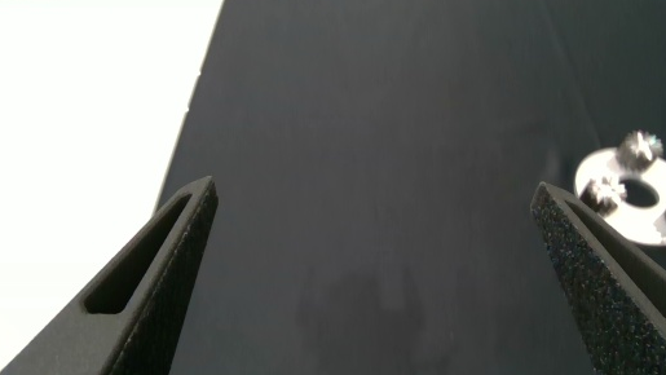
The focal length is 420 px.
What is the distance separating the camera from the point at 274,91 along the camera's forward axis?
67.5cm

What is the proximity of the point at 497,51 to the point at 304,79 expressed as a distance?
12.85 inches

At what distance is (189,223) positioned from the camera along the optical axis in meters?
0.10

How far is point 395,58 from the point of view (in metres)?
0.71

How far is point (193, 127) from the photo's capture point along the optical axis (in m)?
0.64

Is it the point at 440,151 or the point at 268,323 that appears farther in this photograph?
the point at 440,151

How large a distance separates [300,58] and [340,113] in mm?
154

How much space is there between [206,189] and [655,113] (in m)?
0.70

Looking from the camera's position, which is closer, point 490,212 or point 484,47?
point 490,212

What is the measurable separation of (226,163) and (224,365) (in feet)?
0.89

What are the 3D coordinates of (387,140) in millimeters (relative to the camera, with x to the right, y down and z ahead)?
(77, -66, 596)

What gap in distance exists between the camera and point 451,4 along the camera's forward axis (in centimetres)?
79.7

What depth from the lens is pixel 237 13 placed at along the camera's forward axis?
82.9 cm

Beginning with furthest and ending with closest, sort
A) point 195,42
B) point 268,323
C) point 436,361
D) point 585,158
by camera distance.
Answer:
point 195,42, point 585,158, point 268,323, point 436,361

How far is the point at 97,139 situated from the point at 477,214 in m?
0.56

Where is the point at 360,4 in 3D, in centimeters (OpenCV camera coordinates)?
(5.2, -35.1, 81.8)

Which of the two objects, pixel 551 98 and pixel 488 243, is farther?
pixel 551 98

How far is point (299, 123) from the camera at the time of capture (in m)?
0.63

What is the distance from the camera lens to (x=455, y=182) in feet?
1.78

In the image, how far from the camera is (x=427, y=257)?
482 millimetres

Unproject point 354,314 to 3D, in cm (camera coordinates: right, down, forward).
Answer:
(2.4, 13.7, 44.6)

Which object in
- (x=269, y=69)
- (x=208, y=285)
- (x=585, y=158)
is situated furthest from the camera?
(x=269, y=69)

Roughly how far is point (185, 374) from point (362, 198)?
0.28 meters
